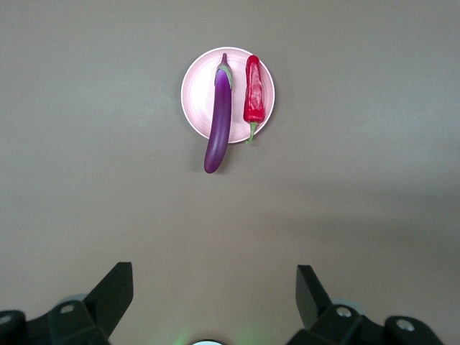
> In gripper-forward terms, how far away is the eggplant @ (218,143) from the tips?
around 39.9 cm
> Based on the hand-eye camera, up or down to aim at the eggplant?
up
